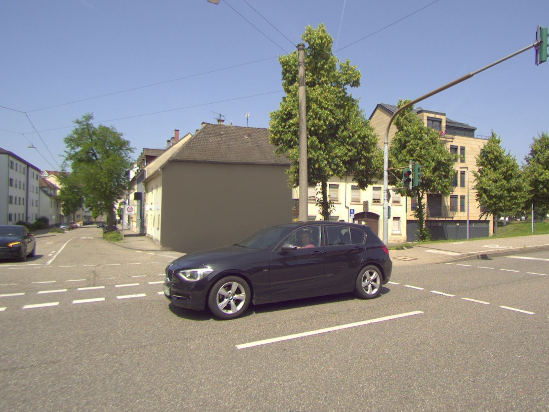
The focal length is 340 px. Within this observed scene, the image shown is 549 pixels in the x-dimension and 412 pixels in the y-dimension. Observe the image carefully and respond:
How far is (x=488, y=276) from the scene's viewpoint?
8.16 m

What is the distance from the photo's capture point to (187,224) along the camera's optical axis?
2722cm

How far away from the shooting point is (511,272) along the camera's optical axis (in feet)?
27.5

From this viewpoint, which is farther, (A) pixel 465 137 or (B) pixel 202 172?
(A) pixel 465 137

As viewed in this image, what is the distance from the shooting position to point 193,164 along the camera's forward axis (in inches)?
1069

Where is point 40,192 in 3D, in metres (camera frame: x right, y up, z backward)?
(-52.56, 2.89, -79.59)

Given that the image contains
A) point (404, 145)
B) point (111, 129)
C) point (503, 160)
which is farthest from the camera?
point (111, 129)

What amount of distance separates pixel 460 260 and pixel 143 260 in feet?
41.9

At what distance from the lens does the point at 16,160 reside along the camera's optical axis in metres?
62.0

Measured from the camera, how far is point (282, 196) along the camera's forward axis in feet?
93.1

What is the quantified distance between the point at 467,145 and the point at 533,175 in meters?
12.4

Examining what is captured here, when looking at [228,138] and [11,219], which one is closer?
[228,138]

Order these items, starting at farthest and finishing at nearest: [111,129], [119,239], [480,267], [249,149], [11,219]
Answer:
[11,219], [111,129], [119,239], [249,149], [480,267]

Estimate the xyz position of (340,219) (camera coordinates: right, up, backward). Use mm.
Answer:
(6263, -1230, -31564)

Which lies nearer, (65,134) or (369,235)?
(369,235)

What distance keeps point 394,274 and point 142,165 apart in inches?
1908

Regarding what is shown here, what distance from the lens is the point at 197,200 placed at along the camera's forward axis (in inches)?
1073

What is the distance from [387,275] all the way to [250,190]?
22.9m

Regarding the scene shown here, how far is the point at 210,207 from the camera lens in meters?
27.6

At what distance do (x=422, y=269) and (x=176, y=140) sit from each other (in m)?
42.4

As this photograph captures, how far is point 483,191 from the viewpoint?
78.5ft

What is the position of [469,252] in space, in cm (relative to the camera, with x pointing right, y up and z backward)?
(721, -166, -1208)

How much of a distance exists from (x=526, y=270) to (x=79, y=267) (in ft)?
46.2
